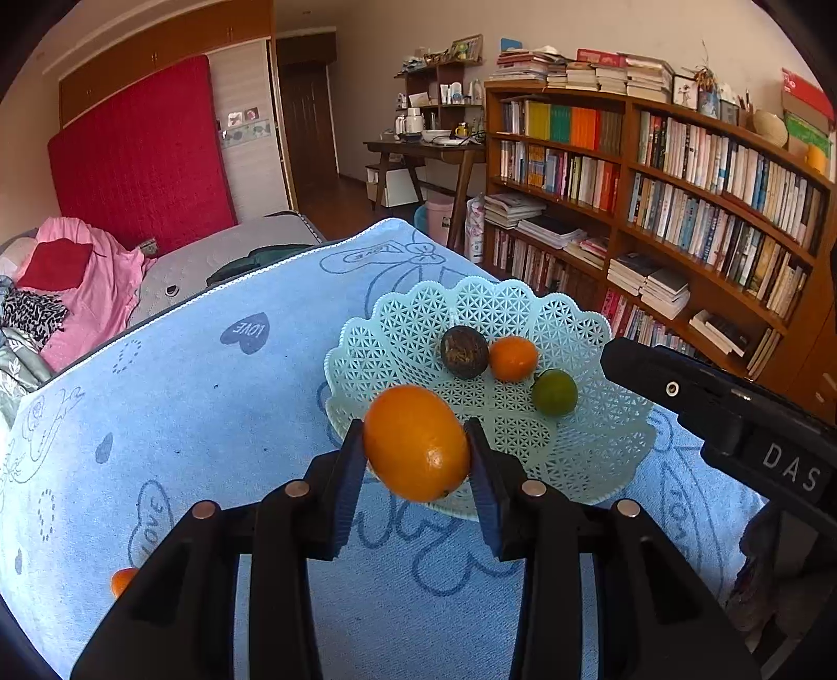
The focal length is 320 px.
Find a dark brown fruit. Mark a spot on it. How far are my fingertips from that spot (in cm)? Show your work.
Where the fingertips would meet: at (414, 429), depth: about 13.1 cm
Dark brown fruit: at (463, 352), depth: about 24.6 cm
Forward = object depth - fingertip depth = 24.6 - 13.1 = 11.5 cm
Right of the fingertips: about 3.7 cm
Down from the fingertips: about -3.0 cm
Straight-line distance = sqrt(forward^2 + right^2 + down^2) = sqrt(11.5^2 + 3.7^2 + (-3.0)^2) = 12.4 cm
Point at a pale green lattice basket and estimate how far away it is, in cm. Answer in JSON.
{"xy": [585, 471], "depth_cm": 16.2}
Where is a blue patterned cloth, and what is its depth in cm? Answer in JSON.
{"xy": [208, 397], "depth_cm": 25.5}
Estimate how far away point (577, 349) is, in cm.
24.2
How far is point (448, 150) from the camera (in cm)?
143.0
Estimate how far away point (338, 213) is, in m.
3.02
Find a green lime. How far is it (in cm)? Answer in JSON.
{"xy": [554, 393], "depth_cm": 20.7}
